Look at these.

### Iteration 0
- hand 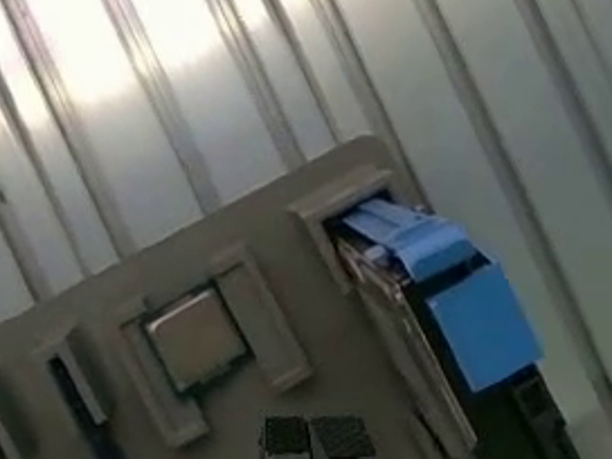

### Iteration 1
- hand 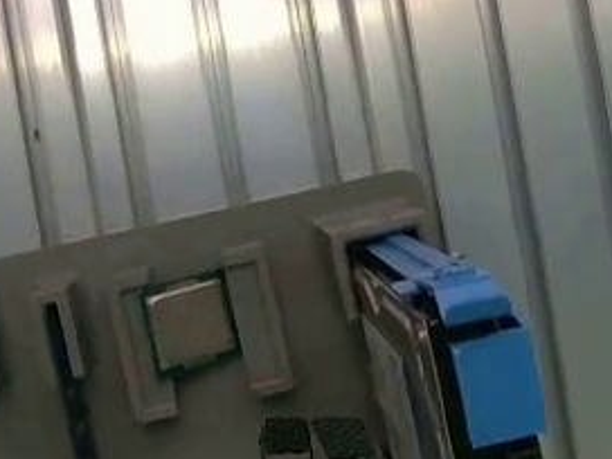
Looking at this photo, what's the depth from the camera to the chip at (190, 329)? 35.7 centimetres

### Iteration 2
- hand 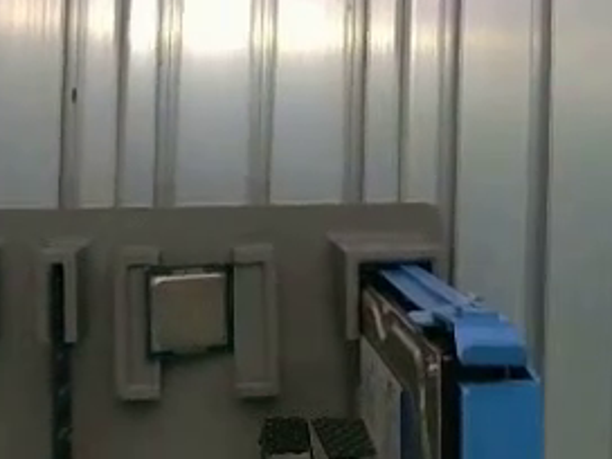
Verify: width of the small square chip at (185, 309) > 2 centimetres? yes
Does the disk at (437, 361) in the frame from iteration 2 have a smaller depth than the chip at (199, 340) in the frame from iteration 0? yes
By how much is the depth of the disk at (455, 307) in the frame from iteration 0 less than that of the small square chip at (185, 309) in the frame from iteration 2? 13.8 centimetres
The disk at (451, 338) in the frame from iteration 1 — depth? 22.1 centimetres
